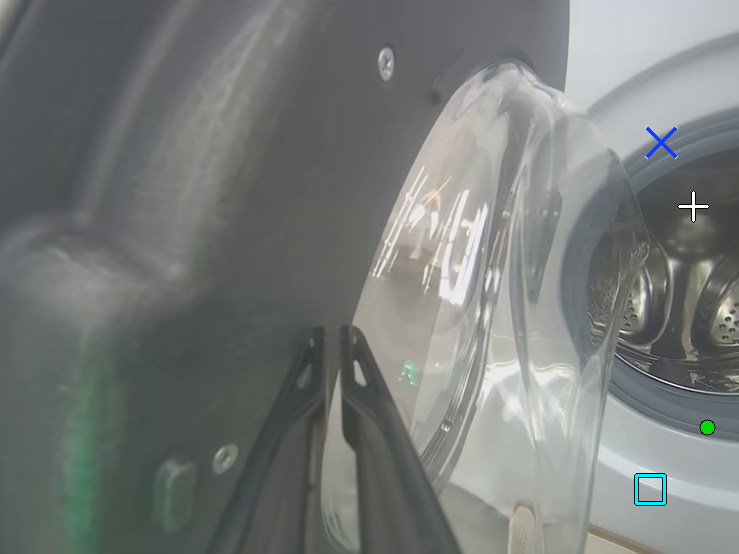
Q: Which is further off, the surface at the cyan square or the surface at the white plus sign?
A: the surface at the white plus sign
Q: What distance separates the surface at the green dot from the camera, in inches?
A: roughly 16.5 in
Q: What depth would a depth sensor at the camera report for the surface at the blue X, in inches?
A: roughly 15.0 in
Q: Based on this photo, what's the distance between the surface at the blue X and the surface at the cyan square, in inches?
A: roughly 15.5 in
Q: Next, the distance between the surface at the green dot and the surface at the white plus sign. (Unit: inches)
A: roughly 15.6 in
